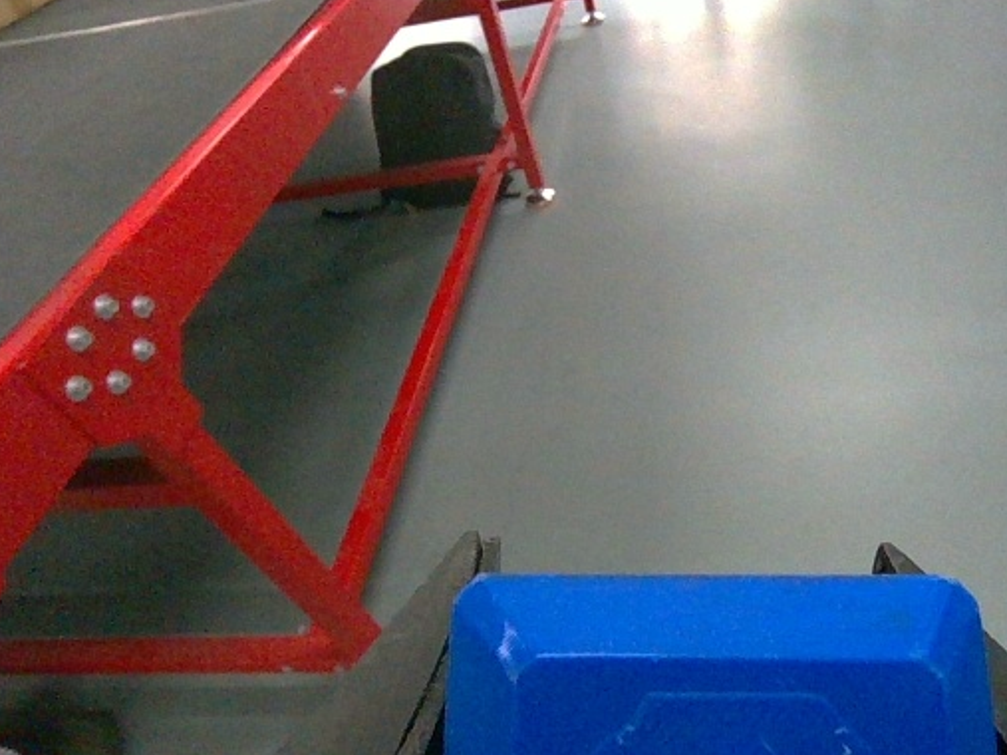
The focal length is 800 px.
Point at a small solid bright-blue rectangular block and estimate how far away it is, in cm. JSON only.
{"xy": [719, 700], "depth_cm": 6.1}
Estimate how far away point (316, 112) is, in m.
1.032
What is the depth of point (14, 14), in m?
1.431
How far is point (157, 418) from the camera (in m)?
0.707
